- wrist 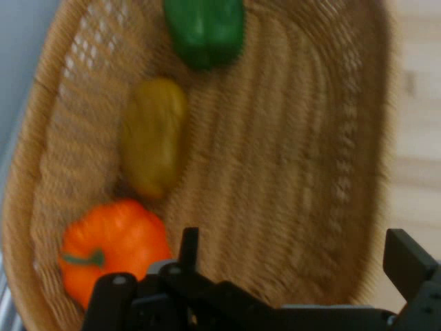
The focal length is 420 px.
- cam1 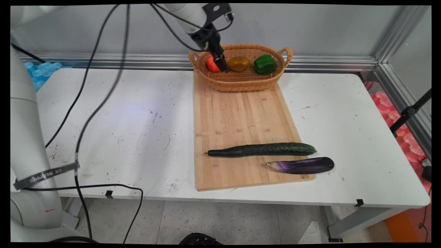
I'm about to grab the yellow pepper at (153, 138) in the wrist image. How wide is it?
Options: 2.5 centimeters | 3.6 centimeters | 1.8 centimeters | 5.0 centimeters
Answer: 5.0 centimeters
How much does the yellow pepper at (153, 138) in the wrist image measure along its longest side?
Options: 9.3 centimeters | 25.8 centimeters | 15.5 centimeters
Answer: 9.3 centimeters
